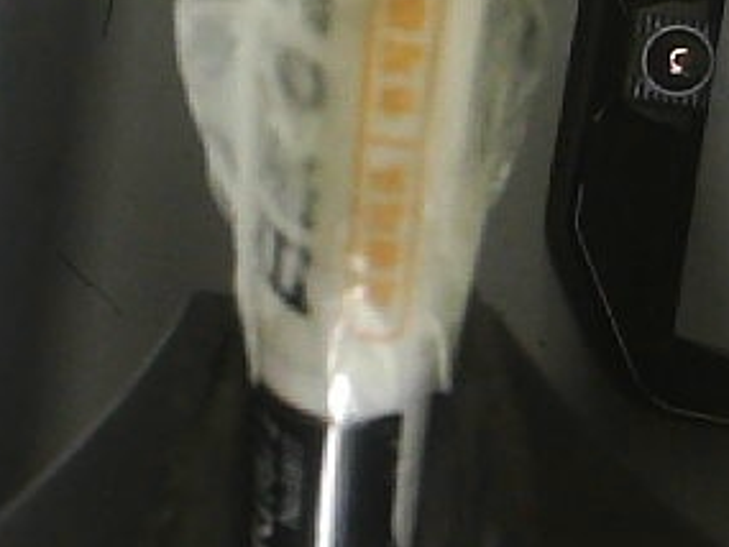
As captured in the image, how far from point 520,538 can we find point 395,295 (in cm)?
2.2

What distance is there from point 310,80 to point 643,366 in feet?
2.937

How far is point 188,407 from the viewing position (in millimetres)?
97

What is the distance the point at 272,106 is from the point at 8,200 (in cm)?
109.3

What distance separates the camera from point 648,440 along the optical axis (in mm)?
1083

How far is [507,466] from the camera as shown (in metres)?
0.090

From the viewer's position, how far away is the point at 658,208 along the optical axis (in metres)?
0.921

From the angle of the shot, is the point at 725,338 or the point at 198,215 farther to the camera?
the point at 198,215

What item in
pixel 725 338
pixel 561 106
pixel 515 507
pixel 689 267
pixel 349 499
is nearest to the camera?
pixel 515 507

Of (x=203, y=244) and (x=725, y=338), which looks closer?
(x=725, y=338)

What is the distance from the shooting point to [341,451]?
10.6 cm

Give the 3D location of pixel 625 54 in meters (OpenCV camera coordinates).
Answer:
(0.196, -0.163, 0.931)

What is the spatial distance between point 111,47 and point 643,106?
47.8 centimetres

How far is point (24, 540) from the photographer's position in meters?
0.079

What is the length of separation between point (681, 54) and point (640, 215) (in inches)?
5.15

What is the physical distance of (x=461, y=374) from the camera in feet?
0.346

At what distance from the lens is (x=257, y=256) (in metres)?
0.100

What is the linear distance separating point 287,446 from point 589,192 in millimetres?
883

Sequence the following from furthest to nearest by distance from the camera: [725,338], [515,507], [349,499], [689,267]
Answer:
[689,267] → [725,338] → [349,499] → [515,507]

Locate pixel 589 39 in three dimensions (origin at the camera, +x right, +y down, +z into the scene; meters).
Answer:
(0.179, -0.185, 0.986)

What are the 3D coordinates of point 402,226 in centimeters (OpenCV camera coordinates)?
(0.3, -0.4, 9.4)

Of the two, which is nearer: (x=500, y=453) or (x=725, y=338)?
(x=500, y=453)

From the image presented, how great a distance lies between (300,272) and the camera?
0.097m
